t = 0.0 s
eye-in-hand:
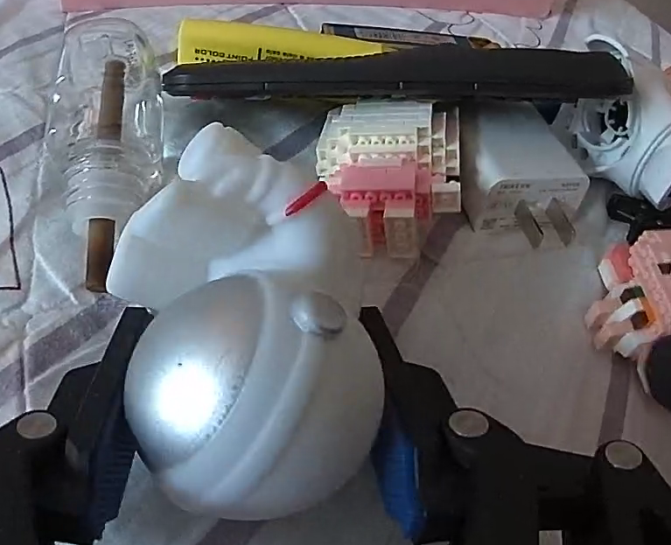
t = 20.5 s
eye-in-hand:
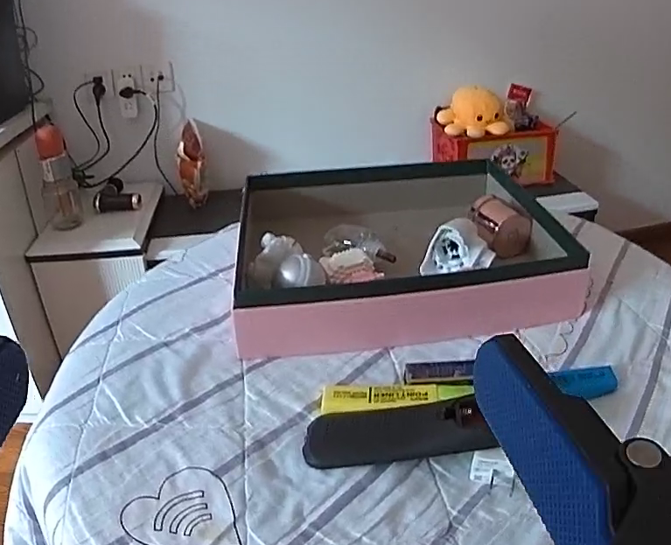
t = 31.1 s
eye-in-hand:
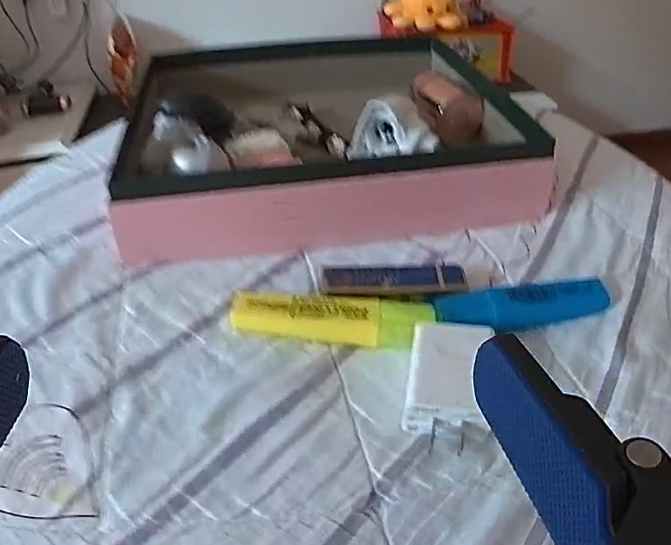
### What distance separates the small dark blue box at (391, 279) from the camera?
29.0 cm

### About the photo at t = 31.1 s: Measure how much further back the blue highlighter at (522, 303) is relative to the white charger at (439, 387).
4.5 cm

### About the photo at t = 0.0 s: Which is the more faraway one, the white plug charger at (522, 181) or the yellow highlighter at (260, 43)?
the yellow highlighter

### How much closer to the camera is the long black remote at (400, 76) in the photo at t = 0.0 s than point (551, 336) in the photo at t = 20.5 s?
25.9 cm

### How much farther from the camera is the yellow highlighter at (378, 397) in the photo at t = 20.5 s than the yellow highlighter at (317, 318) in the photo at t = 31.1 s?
7.6 cm

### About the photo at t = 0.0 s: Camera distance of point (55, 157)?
14.9 cm

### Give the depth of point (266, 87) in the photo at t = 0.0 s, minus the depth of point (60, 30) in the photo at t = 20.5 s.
-108.0 cm

